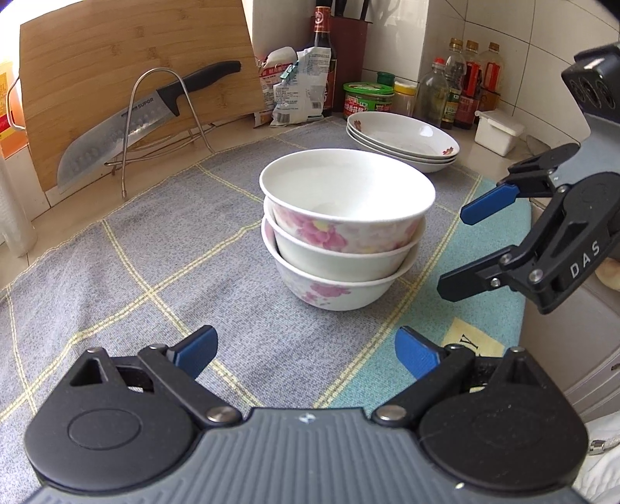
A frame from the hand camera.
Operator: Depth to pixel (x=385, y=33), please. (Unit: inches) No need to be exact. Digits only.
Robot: 19
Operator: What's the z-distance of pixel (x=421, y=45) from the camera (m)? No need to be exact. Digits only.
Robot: 0.46
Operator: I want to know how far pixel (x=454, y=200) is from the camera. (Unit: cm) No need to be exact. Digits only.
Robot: 34
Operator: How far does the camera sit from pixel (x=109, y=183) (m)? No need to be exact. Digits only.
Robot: 0.34
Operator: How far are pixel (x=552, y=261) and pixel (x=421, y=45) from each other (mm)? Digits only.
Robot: 611
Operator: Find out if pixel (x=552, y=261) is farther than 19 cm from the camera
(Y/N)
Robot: N
